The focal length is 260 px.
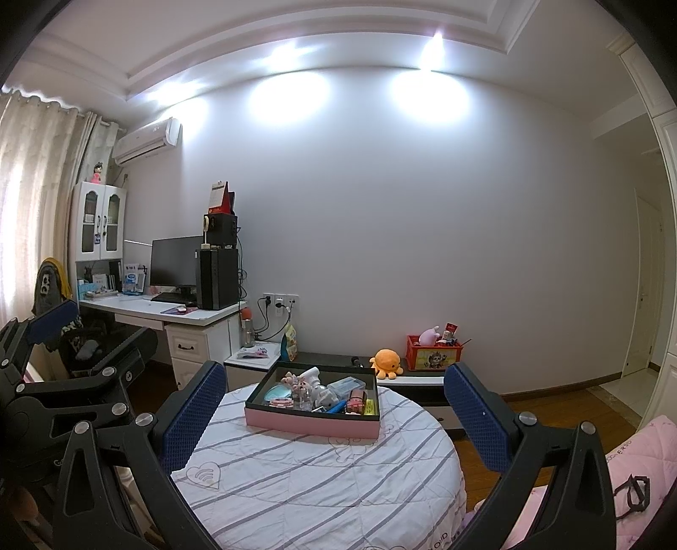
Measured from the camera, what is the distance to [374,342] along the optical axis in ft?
5.496

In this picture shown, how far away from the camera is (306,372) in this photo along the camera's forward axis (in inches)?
25.60

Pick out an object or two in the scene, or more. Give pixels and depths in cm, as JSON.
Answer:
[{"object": "red crate", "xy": [434, 358], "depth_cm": 142.8}, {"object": "orange plush toy", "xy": [387, 362], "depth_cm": 138.4}]

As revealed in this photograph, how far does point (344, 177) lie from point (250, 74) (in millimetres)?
1283

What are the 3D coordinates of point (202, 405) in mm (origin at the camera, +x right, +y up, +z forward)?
(-53, -47, 88)

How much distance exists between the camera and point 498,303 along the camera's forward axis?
1543 millimetres

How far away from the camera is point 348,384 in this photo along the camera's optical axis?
633mm

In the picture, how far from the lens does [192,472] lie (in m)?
0.310

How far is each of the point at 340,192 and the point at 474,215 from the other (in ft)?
2.965

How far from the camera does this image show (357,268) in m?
1.636

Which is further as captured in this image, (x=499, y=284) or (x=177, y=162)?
(x=177, y=162)

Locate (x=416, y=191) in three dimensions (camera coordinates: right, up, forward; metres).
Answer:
(0.537, 0.634, 1.534)

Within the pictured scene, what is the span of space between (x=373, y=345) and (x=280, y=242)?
91.6 cm

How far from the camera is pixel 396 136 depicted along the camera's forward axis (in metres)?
1.503

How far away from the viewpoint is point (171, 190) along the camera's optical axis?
5.776 feet

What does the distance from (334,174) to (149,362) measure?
91.98 inches

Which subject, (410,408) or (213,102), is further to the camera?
(213,102)

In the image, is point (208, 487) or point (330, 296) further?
point (330, 296)
